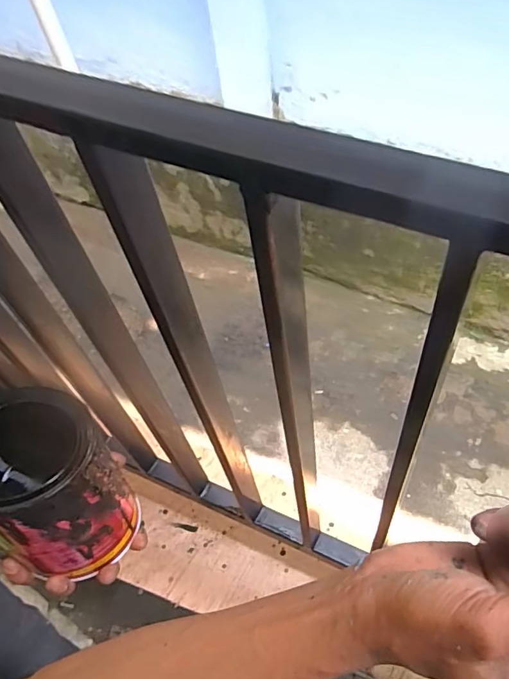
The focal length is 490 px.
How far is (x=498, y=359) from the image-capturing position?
5.491 ft

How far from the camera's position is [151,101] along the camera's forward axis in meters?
0.28

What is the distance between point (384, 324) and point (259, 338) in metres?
0.48

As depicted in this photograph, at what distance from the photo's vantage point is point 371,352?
69.04 inches

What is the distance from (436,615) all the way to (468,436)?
149.0 cm

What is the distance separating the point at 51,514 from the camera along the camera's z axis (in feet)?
1.07

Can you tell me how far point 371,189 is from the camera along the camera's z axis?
0.21 m

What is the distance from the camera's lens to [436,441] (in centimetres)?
152.7

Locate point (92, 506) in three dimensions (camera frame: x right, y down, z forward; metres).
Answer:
(-0.114, 0.127, 0.351)

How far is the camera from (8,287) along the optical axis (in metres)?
0.53

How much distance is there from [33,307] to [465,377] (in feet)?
4.80

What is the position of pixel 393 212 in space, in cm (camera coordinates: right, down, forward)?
(6.0, -4.7, 21.4)

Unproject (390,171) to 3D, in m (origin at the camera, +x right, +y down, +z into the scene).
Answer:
(0.060, -0.064, 0.218)

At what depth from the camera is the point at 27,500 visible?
313 mm

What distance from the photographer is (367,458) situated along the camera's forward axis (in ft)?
4.87
